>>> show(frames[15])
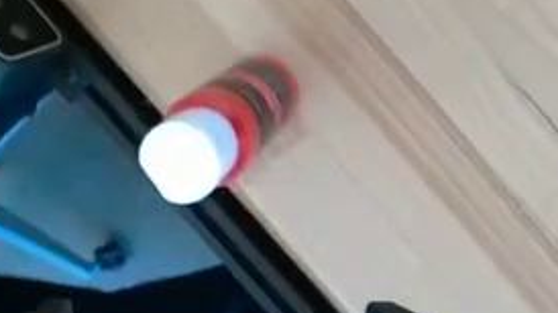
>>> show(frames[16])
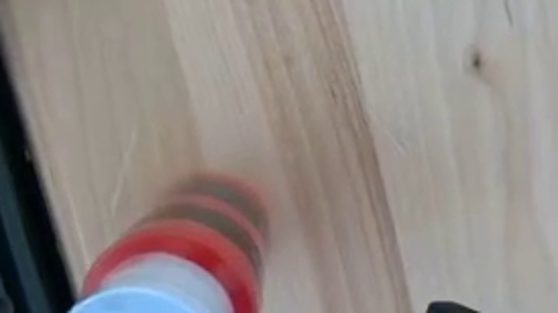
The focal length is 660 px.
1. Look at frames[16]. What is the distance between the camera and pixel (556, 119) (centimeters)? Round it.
19
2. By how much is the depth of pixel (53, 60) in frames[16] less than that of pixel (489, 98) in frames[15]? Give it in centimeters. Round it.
9
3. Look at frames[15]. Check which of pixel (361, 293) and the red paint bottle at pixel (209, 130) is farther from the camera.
pixel (361, 293)
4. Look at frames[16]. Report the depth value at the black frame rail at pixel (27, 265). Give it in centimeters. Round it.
19
